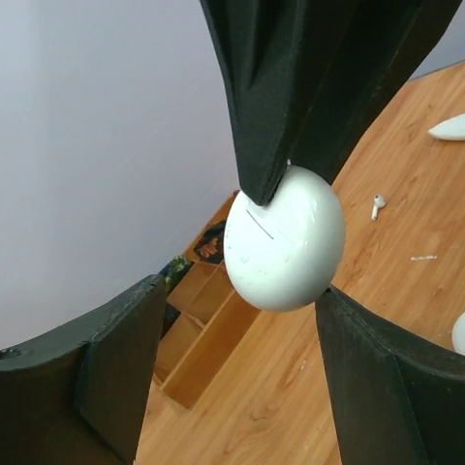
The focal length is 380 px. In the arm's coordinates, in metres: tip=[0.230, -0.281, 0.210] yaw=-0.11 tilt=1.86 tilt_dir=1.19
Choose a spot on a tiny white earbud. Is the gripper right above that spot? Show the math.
Tiny white earbud: pixel (378, 201)
Going straight down, the gripper lands: below the image
Gap right in the image ≈ 0.065 m
Gap up in the image ≈ 0.308 m
Image right, in the arm's axes = (cos(yaw), sin(yaw)) = (cos(-0.11), sin(-0.11)) = (0.994, -0.110)
Image up, in the arm's axes = (-sin(yaw), cos(yaw)) = (0.110, 0.994)
Move = gap right · image right + gap up · image up = 0.065 · (0.994, -0.110) + 0.308 · (0.110, 0.994) = (0.098, 0.299) m
Goal = tip + move = (0.230, -0.281) + (0.098, 0.299) = (0.328, 0.018) m
Length of the move = √(0.098² + 0.299²) = 0.315 m
Lined up (within 0.02 m)? 0.315 ≥ 0.02, so no
